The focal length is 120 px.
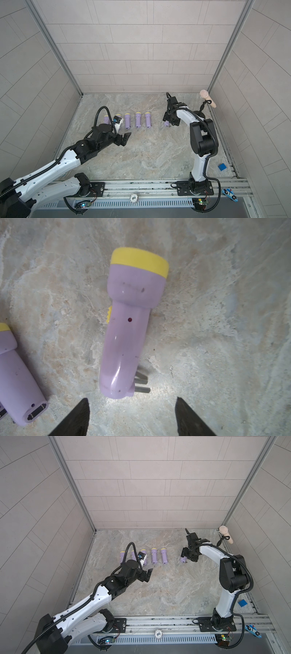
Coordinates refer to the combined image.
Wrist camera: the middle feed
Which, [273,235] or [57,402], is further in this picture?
[57,402]

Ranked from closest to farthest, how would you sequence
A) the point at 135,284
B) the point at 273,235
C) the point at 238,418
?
1. the point at 135,284
2. the point at 273,235
3. the point at 238,418

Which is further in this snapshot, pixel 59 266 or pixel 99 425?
pixel 99 425

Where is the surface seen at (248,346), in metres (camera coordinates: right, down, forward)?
(0.100, 0.018, 0.134)

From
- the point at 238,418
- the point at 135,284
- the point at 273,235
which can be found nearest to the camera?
the point at 135,284

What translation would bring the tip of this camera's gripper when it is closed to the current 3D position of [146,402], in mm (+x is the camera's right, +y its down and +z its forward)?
(12, 34, 60)

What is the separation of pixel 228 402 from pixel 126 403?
118mm

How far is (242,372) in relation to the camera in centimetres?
13.8

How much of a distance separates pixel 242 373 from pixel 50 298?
0.233 metres

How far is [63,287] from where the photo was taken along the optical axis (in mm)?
138

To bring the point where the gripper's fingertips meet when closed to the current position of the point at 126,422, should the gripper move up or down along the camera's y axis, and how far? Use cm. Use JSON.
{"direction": "down", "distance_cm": 6.7}

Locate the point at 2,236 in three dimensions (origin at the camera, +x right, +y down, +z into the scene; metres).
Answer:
(-0.176, -0.105, 0.135)

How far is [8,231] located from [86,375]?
191mm

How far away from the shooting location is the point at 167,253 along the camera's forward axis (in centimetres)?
12.7

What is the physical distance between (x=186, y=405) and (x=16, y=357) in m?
0.205

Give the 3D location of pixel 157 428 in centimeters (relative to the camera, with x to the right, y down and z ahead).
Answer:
(1.5, 12.4, 15.6)

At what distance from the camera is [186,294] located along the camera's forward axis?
131 millimetres

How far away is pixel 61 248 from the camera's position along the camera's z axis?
13.2 cm

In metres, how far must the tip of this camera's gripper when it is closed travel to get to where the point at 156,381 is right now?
0.060

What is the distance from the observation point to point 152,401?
15.1 centimetres

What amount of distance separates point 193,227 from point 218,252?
3.1cm

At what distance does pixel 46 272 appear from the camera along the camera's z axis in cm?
13.7

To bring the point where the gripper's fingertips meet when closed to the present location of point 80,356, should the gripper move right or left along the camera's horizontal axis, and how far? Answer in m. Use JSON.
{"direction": "left", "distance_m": 0.074}

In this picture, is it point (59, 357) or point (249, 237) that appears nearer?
point (249, 237)

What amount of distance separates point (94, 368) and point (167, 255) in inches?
5.78

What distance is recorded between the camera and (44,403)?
14.9 cm

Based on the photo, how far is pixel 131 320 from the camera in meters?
0.099
